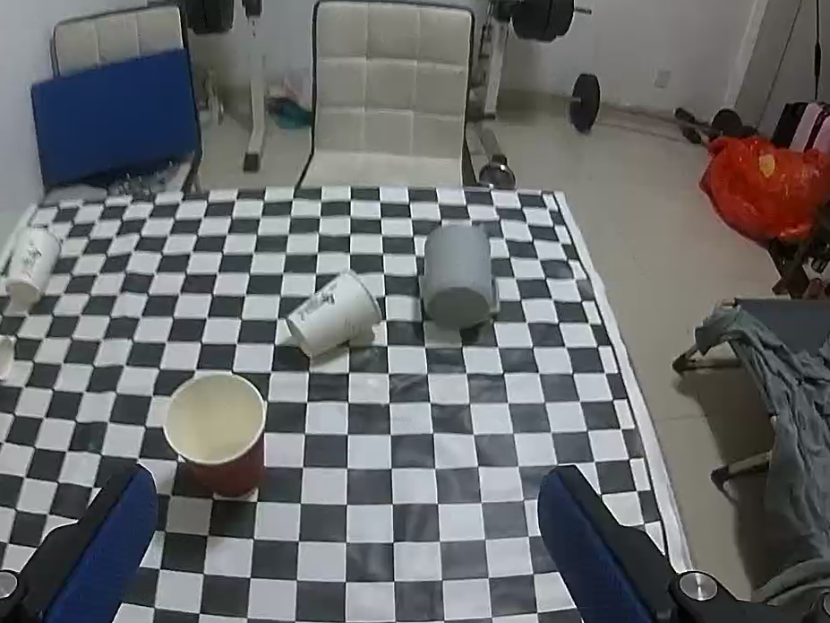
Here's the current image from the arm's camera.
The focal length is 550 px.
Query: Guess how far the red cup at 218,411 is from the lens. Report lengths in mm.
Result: About 483 mm.
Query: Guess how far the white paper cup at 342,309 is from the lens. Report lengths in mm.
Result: About 621 mm.
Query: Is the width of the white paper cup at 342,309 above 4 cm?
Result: Yes.
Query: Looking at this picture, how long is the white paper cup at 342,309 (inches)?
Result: close to 4 in
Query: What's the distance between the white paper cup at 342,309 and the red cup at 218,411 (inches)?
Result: The distance is about 8 in.
